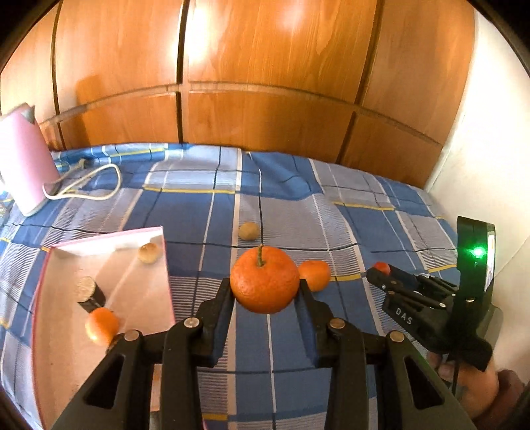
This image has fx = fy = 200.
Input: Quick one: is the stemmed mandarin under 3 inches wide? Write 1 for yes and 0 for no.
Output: 1
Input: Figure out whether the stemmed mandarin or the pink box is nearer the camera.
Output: the stemmed mandarin
